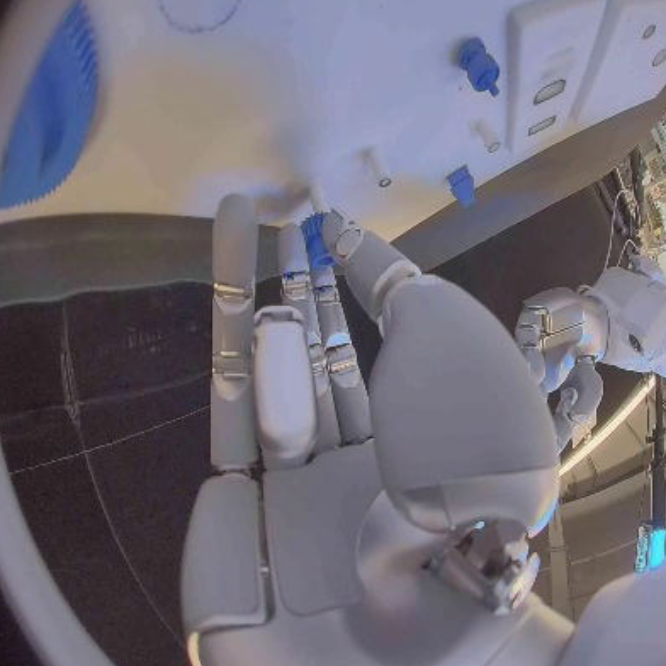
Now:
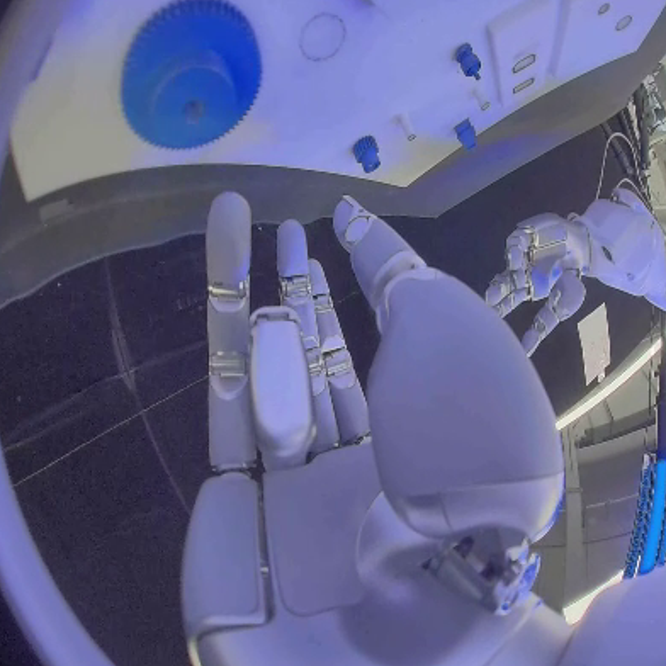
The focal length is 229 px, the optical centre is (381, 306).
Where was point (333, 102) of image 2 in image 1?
[244, 113]
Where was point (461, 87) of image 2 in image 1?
[461, 113]
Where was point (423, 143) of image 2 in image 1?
[404, 194]
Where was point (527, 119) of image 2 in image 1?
[531, 173]
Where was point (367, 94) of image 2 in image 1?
[306, 101]
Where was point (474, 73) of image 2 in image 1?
[490, 85]
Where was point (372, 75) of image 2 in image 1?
[311, 63]
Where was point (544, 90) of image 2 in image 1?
[559, 137]
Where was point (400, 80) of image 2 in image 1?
[364, 81]
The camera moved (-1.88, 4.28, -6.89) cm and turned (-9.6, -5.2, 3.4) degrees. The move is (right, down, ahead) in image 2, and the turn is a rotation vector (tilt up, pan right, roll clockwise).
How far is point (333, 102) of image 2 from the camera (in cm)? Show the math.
In image 1: (244, 113)
Lens distortion: too large to triangulate
Estimated depth ≈ 13.0 cm
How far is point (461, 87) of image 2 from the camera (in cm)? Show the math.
In image 1: (461, 113)
Lens distortion: too large to triangulate
Estimated depth ≈ 16.1 cm
